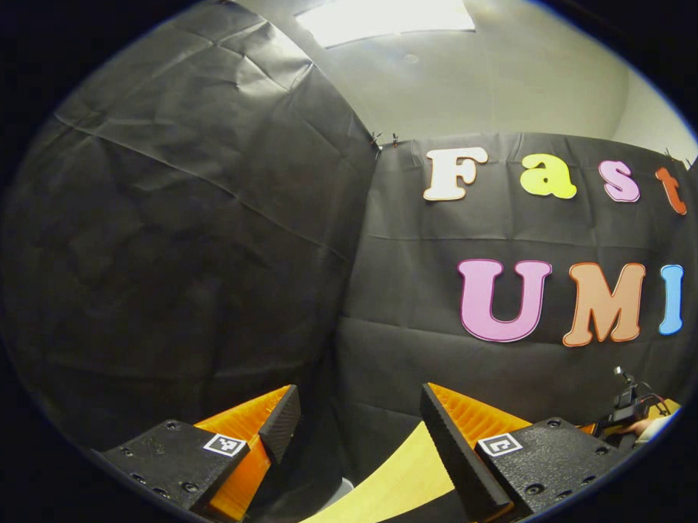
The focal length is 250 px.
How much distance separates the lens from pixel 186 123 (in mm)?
308

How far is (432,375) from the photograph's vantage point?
69.5 cm

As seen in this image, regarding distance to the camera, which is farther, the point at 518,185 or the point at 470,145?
the point at 470,145

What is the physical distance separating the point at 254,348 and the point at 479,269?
0.709 metres

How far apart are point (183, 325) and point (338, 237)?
59.6 cm

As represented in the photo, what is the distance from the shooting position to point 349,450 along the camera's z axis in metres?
0.736

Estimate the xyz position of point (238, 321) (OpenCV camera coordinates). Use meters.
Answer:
(-0.236, 0.141, 0.467)

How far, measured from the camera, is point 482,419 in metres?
0.082

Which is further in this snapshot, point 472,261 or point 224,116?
point 472,261

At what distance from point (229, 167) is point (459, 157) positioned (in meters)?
0.873

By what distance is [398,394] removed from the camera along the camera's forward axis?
2.405ft

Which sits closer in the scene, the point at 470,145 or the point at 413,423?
the point at 413,423

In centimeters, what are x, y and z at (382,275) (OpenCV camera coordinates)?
(12.8, 6.2, 92.6)

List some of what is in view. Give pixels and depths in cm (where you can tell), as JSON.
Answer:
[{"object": "black cloth wall", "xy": [177, 243], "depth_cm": 34.6}, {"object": "ceiling light panel", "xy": [386, 15]}, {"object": "table", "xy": [394, 482]}]

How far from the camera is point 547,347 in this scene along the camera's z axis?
1.704 ft

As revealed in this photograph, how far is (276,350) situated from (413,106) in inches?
58.91

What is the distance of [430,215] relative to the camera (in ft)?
2.896

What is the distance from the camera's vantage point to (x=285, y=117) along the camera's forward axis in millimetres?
541
